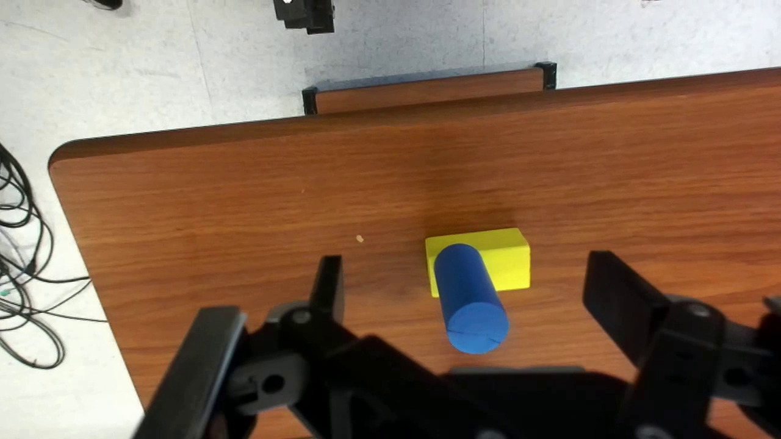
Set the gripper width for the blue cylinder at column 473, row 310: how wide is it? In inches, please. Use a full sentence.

The width of the blue cylinder at column 473, row 310 is 1.0 inches.

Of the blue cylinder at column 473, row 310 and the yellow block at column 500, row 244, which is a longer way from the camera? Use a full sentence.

Seen from the camera, of the blue cylinder at column 473, row 310 and the yellow block at column 500, row 244 the further one is the yellow block.

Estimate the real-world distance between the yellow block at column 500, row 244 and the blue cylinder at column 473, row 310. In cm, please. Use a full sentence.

The distance separating the yellow block at column 500, row 244 and the blue cylinder at column 473, row 310 is roughly 8.0 centimeters.

